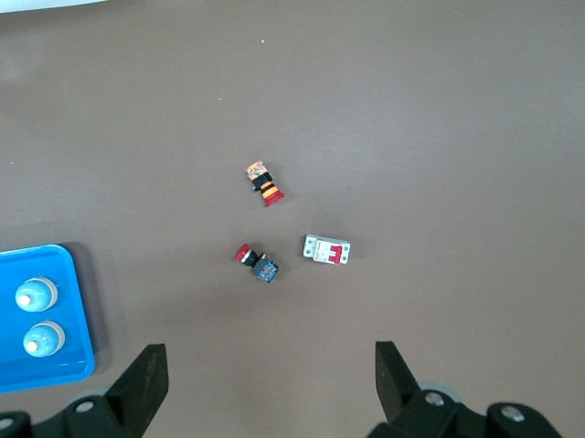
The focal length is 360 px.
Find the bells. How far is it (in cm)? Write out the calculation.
Location: (37, 294)
Opposite edges: (36, 277), (36, 311)
Size in pixels = 311 − 277 = 34 px
Physical size ≈ 6.1 cm
Distance = focal length × physical size / size in pixels = 360 × 6.1 / 34 = 64.6 cm
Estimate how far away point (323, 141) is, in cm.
64.3
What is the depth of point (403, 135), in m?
0.640
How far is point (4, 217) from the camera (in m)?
0.664
